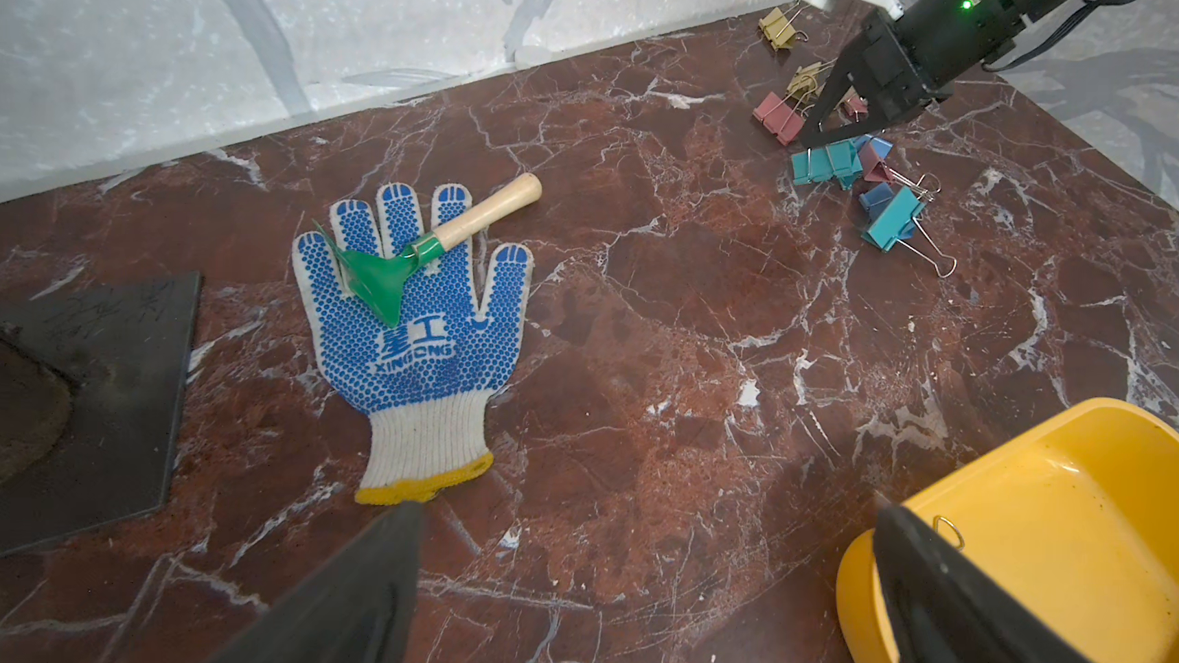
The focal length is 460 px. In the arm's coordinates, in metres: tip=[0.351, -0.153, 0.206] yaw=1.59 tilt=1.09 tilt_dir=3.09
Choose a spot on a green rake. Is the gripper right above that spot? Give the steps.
Green rake: pixel (377, 281)
Where the gripper would land: (595, 587)
Gap right in the picture ≈ -0.159 m
Gap up in the picture ≈ 0.164 m
Picture right, in the arm's axes = (cos(yaw), sin(yaw)) = (cos(1.59), sin(1.59)) = (-0.019, 1.000)
Picture up, in the arm's axes = (-sin(yaw), cos(yaw)) = (-1.000, -0.019)
Move = gap right * picture right + gap up * picture up = -0.159 * (-0.019, 1.000) + 0.164 * (-1.000, -0.019) = (-0.161, -0.162) m
Target = tip + move = (0.351, -0.153) + (-0.161, -0.162) = (0.190, -0.315) m
Length of the move = sqrt((-0.161)^2 + (-0.162)^2) = 0.228 m
Lined up (within 0.02 m)? 0.228 >= 0.02, so no
